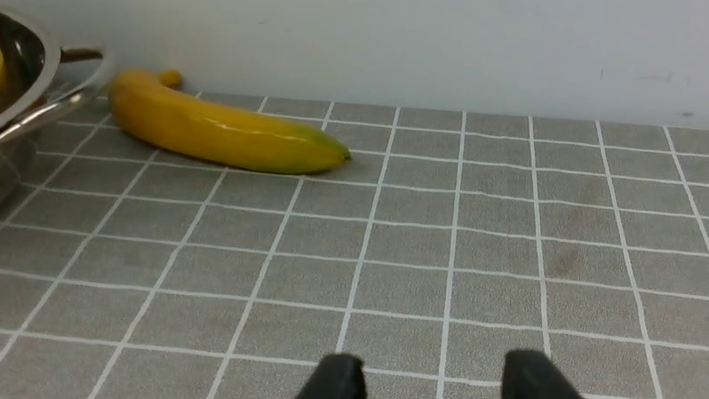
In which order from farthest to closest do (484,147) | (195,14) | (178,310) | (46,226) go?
(195,14)
(484,147)
(46,226)
(178,310)

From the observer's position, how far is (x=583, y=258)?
0.399m

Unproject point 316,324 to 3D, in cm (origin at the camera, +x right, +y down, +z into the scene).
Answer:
(-1.6, 5.5, 35.4)

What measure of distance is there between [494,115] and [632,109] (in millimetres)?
95

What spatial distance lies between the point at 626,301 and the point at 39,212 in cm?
29.8

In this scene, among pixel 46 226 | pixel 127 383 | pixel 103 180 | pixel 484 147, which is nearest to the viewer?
pixel 127 383

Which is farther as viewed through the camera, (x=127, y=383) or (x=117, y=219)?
(x=117, y=219)

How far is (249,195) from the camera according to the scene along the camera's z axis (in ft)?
1.454

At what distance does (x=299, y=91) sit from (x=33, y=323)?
0.263 meters

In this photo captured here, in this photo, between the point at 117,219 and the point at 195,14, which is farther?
the point at 195,14

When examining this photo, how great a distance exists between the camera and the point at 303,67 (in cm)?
55.0

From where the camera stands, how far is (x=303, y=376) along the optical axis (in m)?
0.327

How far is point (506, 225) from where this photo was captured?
0.422 metres

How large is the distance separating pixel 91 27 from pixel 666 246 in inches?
15.42

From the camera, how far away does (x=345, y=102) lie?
1.802 feet

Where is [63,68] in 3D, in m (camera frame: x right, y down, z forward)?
(-0.147, -0.066, 0.416)

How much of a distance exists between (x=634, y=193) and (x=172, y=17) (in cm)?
31.6

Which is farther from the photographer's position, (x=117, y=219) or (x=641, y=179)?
(x=641, y=179)

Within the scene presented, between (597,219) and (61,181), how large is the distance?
294 millimetres

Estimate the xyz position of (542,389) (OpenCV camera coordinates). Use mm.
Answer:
(22, 22, 92)

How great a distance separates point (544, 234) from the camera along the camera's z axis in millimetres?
416

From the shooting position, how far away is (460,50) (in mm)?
528

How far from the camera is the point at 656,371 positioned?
0.332 m
